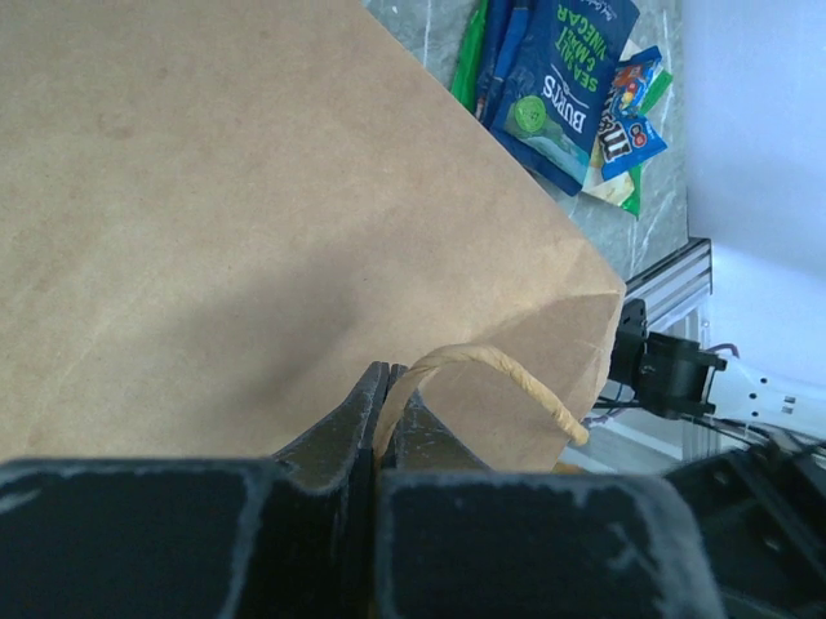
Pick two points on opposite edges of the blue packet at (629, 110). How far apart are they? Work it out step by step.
Physical size ~ 10.1 cm
Endpoints: (626, 61), (634, 166)
Size in the image = sqrt((634 - 626)**2 + (166 - 61)**2) = 105 px
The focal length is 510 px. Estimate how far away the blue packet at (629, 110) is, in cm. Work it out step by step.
Depth = focal length * physical size / size in the image = 510 * 10.1 / 105 = 49.1 cm
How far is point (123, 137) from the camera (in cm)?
17.1
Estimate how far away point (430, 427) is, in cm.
9.6
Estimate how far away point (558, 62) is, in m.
0.44
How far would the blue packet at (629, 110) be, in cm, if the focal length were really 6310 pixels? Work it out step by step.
Depth = focal length * physical size / size in the image = 6310 * 10.1 / 105 = 607.0 cm
